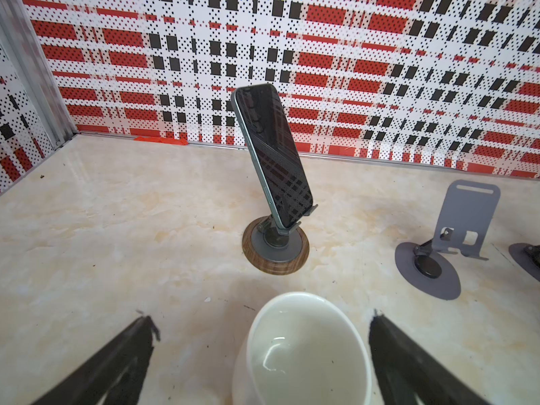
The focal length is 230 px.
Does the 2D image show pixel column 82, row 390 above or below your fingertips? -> below
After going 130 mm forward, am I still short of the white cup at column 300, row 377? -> no
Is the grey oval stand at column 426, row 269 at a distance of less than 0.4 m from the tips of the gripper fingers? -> yes
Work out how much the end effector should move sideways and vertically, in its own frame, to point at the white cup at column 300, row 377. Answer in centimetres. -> right: 3.7 cm / down: 14.1 cm
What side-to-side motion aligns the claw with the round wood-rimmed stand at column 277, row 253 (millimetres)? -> right: 24 mm
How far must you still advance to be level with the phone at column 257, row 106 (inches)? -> 7.5 in
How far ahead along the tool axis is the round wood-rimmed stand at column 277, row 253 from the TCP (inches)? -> 6.8 in
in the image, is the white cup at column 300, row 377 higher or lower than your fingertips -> lower
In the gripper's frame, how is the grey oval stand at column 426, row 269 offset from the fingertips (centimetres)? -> right: 22.9 cm / down: 13.2 cm / forward: 17.6 cm
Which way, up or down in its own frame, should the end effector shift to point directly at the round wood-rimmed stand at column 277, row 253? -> down
